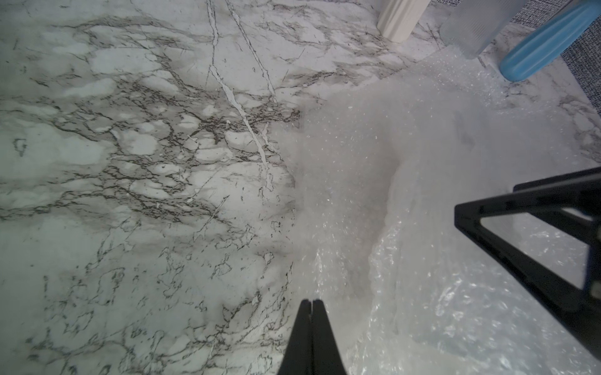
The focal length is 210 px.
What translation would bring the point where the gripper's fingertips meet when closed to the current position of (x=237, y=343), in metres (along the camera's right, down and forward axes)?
(-0.053, 0.057, 0.063)

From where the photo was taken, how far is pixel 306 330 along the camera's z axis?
0.241ft

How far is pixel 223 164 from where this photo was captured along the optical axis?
0.662 ft

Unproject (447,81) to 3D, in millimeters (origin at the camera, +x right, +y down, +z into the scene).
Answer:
(223, -164, 335)

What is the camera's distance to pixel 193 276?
166mm

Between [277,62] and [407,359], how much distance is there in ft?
1.064

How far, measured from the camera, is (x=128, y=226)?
6.54 inches

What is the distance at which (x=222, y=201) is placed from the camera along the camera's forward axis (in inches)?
7.49

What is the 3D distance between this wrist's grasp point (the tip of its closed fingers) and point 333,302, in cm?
10.0

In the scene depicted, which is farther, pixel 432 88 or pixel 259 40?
pixel 432 88

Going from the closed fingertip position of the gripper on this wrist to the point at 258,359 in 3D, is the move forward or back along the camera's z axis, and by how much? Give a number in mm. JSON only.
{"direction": "forward", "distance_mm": 63}

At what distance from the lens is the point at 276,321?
169mm

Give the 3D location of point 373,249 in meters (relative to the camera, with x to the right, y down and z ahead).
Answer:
(0.066, 0.055, 0.209)

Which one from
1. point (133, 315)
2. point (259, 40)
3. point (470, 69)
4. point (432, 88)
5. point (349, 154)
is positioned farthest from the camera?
point (470, 69)

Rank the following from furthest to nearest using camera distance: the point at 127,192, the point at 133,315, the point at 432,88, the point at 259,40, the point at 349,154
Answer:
the point at 432,88 > the point at 259,40 > the point at 349,154 > the point at 127,192 > the point at 133,315

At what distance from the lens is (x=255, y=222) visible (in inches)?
7.52

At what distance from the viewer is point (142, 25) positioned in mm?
231

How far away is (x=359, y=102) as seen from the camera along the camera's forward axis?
274 millimetres

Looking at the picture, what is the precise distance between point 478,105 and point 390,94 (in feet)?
0.527

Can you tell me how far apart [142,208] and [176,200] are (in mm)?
25

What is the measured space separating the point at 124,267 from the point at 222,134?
13.0 cm

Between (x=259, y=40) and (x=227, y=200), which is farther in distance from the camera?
(x=259, y=40)

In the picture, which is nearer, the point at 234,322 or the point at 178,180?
the point at 234,322

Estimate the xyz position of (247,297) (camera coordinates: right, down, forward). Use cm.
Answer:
(-4.9, 8.1, 17.0)

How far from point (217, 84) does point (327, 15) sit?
210mm

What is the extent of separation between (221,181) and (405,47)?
0.350m

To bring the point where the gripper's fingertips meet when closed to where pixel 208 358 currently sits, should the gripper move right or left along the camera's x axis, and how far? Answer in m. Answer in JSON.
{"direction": "left", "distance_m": 0.072}
